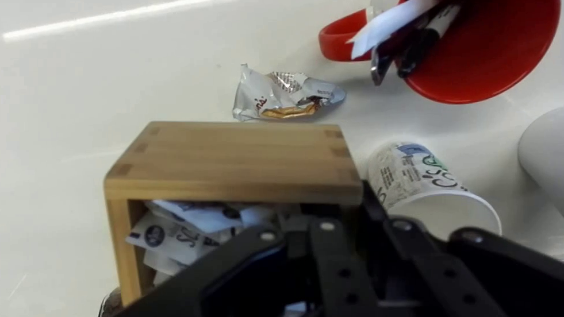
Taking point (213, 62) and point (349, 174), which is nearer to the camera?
point (349, 174)

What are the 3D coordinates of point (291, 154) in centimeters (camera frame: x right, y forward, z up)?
(0.3, 16.3, 0.1)

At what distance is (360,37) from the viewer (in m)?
0.201

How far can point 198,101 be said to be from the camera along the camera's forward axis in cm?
37.8

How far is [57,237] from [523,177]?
481 millimetres

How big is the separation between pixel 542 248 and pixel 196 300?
0.456 metres

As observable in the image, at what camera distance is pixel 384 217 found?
0.448 ft

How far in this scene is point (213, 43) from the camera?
353 mm

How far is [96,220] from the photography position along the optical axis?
442 millimetres

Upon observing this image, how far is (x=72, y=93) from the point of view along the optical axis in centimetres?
37.6

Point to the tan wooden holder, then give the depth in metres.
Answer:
(230, 156), 0.158 metres

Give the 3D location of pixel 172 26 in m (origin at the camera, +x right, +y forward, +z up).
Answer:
(-0.091, 0.347, 0.110)

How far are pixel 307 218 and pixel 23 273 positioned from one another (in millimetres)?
471

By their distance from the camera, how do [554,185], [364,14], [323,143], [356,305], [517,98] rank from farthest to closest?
[517,98], [554,185], [364,14], [323,143], [356,305]

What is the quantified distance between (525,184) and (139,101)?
368 millimetres

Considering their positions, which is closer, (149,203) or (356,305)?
(356,305)

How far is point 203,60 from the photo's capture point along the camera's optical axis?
0.360m

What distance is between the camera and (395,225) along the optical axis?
12.9cm
